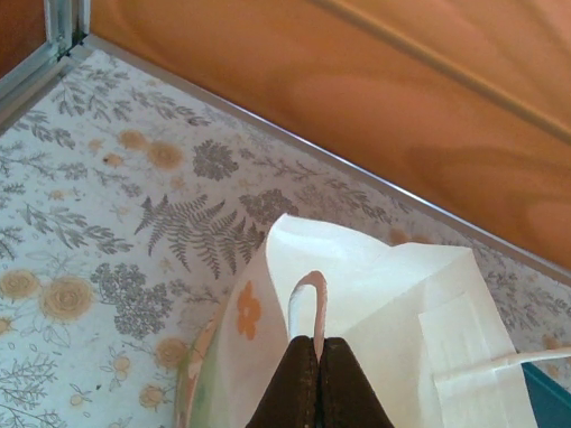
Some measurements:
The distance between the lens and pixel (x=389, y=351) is 25.8 cm.
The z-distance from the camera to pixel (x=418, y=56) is 51.1 cm.
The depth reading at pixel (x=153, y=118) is 54.3 cm.
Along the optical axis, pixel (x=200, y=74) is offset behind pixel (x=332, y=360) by 53.5 cm.
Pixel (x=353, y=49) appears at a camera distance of 52.7 cm.
